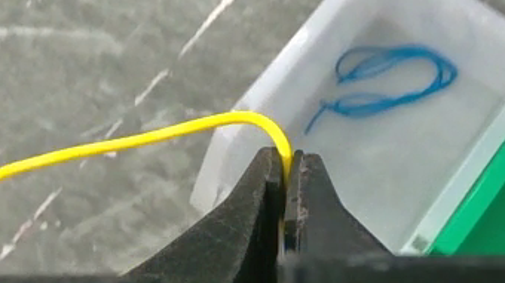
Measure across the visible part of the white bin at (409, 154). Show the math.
Physical size ≈ 11.8 cm
Edges: (302, 28), (487, 159)
Size in pixels = √((487 - 302)² + (159 - 28)²) = 227 px
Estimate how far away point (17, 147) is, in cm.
41.8
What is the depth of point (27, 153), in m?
0.416
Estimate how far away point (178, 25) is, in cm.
43.7
